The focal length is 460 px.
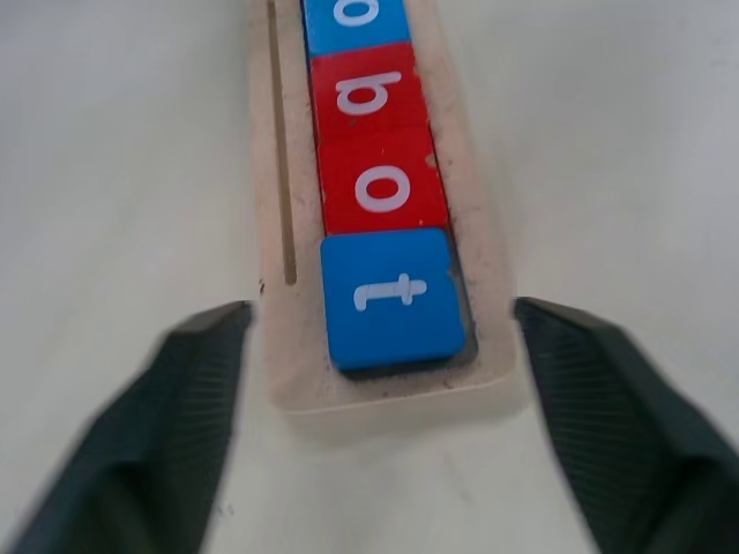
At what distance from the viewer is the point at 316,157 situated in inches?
5.17

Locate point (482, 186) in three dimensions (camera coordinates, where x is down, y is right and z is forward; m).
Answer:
(-0.026, 0.034, 0.131)

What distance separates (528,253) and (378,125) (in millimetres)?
56

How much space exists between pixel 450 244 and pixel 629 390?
0.059m

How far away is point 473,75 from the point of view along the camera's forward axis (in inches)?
6.12

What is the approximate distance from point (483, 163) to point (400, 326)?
64 millimetres

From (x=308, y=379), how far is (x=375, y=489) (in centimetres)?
3.3

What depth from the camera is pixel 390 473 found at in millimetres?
113

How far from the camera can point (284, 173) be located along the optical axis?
0.135 metres

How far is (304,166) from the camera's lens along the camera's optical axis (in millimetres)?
134

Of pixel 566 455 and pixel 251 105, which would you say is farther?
pixel 251 105

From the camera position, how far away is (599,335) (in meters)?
0.073

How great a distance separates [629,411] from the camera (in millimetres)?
63

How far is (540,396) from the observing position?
3.44 inches

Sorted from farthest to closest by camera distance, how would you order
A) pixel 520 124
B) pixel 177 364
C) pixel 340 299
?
pixel 520 124 → pixel 340 299 → pixel 177 364

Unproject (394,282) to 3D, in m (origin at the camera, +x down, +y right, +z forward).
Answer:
(0.001, 0.007, 0.107)

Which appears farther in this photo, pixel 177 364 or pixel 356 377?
pixel 356 377

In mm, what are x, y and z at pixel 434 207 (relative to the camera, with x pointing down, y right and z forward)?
(-18, 18, 115)

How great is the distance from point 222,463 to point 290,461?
0.132 ft

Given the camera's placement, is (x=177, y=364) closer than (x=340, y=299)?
Yes

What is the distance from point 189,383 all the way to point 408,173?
0.257 ft

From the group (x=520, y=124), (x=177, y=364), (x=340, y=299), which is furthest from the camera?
(x=520, y=124)

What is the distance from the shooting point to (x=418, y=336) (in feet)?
0.332
